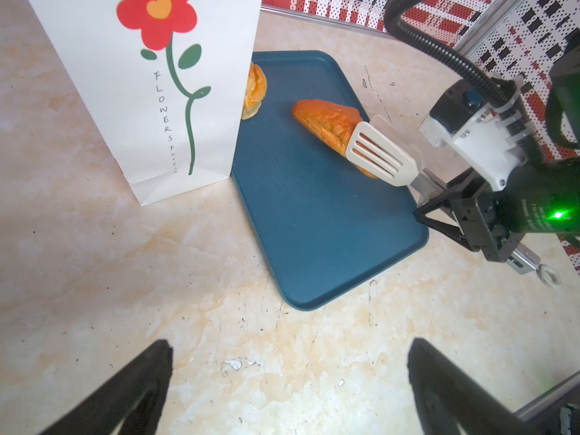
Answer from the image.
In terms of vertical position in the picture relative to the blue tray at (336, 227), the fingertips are further down.
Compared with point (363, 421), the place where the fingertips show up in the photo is higher.
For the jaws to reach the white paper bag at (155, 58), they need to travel 7.9 cm to the left, 10.0 cm up and 11.1 cm forward.
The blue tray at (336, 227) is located 26.6 cm from the end effector's fingertips.
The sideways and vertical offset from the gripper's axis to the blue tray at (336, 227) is 7.0 cm to the right and 8.4 cm down.
